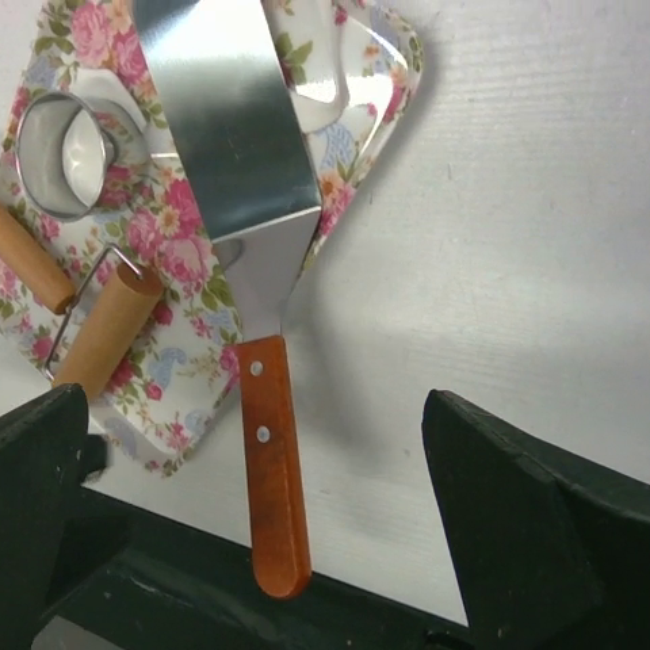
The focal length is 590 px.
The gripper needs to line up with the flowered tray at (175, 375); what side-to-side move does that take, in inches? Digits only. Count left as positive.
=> +2
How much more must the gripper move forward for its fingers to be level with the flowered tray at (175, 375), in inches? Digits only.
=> 5
